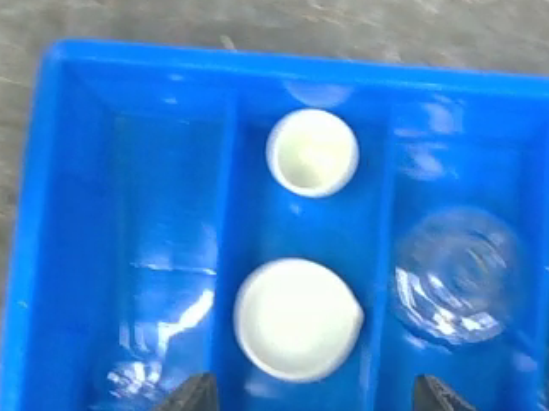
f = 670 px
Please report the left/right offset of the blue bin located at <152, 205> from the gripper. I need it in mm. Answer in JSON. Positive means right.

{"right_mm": -97}

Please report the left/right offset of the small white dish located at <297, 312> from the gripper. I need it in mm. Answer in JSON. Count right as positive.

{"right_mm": -11}

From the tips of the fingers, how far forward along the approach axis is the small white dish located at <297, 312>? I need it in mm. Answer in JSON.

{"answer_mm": 151}

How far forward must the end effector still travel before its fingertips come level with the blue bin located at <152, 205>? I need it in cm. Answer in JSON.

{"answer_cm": 21.8}

